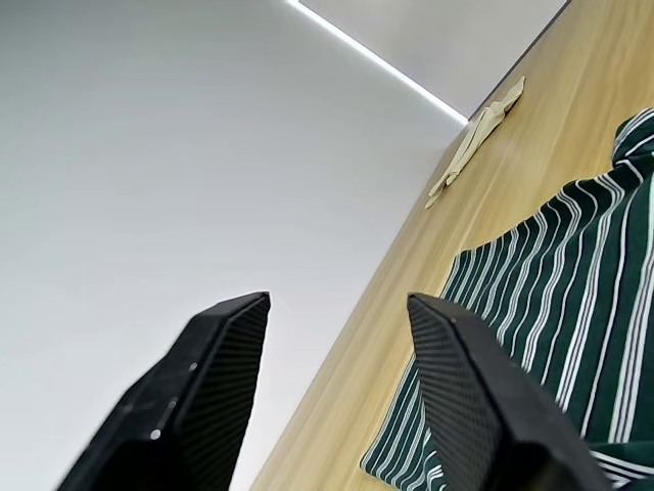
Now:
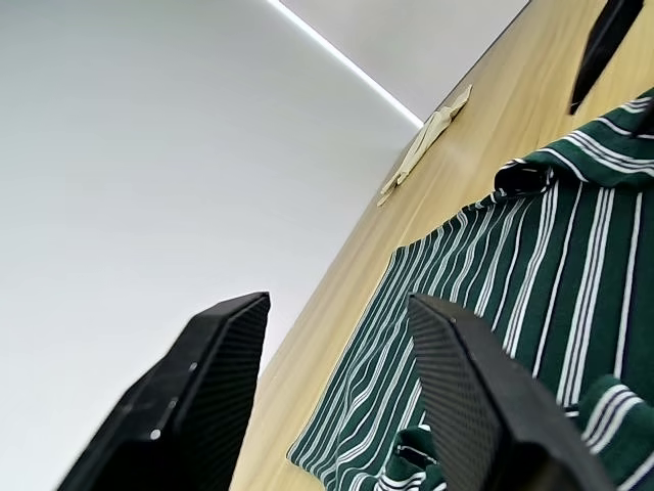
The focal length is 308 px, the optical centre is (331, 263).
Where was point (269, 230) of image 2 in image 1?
[316, 237]
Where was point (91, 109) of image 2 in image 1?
[151, 130]
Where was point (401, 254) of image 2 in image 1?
[466, 257]
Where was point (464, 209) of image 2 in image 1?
[543, 208]
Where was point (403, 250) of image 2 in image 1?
[468, 253]
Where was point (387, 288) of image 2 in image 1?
[455, 294]
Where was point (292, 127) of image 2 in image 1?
[335, 134]
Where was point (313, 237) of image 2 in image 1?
[359, 242]
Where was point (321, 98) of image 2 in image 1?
[362, 103]
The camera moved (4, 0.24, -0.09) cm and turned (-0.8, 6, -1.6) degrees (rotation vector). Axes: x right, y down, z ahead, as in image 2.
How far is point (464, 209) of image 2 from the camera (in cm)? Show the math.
Same point in image 1: (543, 208)
Lens distortion: small
Corrected for the turn = (543, 208) rotated by (0.8, -6, 1.6) degrees = (500, 212)
Parallax in x = 500 - 464 = 36 px
Pixels from centre = 500 - 331 = 169 px
Depth = (focal length × move right - pixels from centre × move ahead) / parallax = (308 × 4 - 169 × (-0.09)) / 36 = (1232 - (-15.21)) / 36 = 1247.21 / 36 = 34.6 cm
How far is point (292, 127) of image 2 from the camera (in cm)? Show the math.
Same point in image 1: (335, 134)
Lens distortion: small
Corrected for the turn = (335, 134) rotated by (0.8, -6, 1.6) degrees = (306, 128)
Parallax in x = 306 - 292 = 14 px
Pixels from centre = 306 - 331 = -25 px
Depth = (focal length × move right - pixels from centre × move ahead) / parallax = (308 × 4 - (-25) × (-0.09)) / 14 = (1232 - 2.25) / 14 = 1229.75 / 14 = 87.8 cm
